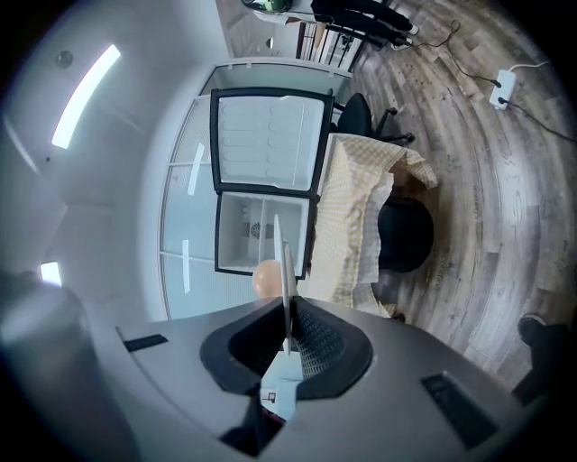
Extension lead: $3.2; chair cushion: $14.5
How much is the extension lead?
$3.2
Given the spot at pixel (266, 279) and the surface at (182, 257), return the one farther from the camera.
the surface at (182, 257)
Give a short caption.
Gripper near an open dark-framed box
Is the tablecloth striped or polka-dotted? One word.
Checkered
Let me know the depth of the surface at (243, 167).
51.5 cm
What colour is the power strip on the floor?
White
